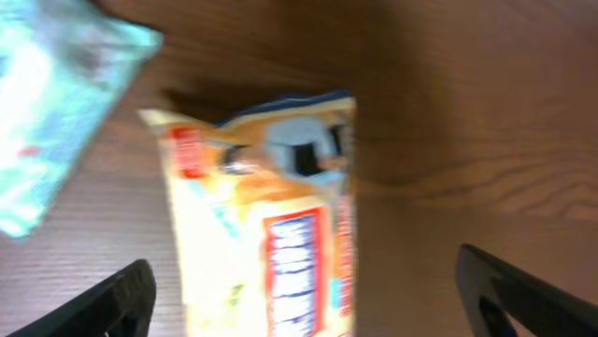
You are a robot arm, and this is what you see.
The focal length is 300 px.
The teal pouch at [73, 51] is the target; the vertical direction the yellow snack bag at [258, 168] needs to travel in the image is up.
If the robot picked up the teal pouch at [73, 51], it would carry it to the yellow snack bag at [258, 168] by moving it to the right in the frame.
